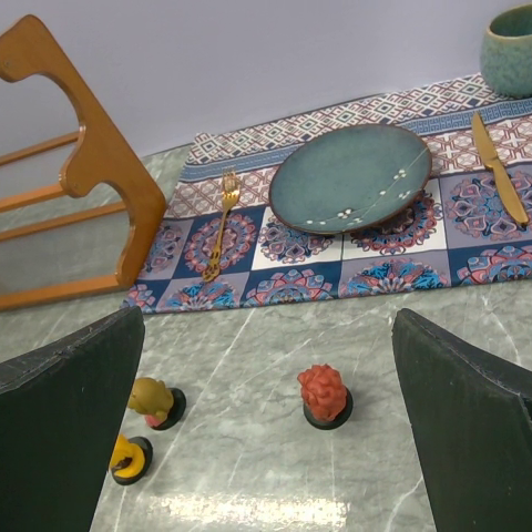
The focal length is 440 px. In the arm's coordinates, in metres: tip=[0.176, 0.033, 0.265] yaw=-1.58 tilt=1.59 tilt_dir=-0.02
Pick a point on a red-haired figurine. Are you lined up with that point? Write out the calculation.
Red-haired figurine: pixel (327, 398)
Going straight down, the gripper lands at: (395, 498)
Offset right in the image ≈ -0.037 m
Offset up in the image ≈ 0.067 m
Image right, in the arm's axes = (cos(yaw), sin(yaw)) = (cos(-1.58), sin(-1.58)) = (-0.009, -1.000)
Image up, in the arm's axes = (-sin(yaw), cos(yaw)) = (1.000, -0.009)
Move = offset right × image right + offset up × image up = -0.037 × (-0.009, -1.000) + 0.067 × (1.000, -0.009) = (0.067, 0.036) m
Target = tip + move = (0.176, 0.033) + (0.067, 0.036) = (0.243, 0.069) m
Length of the move = √(0.067² + 0.036²) = 0.076 m
Lined up (within 0.02 m)? 0.076 ≥ 0.02, so no
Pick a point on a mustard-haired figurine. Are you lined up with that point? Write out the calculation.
Mustard-haired figurine: pixel (162, 403)
Going straight down, the gripper lands at: (395, 498)
Offset right in the image ≈ -0.209 m
Offset up in the image ≈ 0.093 m
Image right, in the arm's axes = (cos(yaw), sin(yaw)) = (cos(-1.58), sin(-1.58)) = (-0.009, -1.000)
Image up, in the arm's axes = (-sin(yaw), cos(yaw)) = (1.000, -0.009)
Move = offset right × image right + offset up × image up = -0.209 × (-0.009, -1.000) + 0.093 × (1.000, -0.009) = (0.095, 0.208) m
Target = tip + move = (0.176, 0.033) + (0.095, 0.208) = (0.271, 0.241) m
Length of the move = √(0.095² + 0.208²) = 0.229 m
Lined up (within 0.02 m)? 0.229 ≥ 0.02, so no
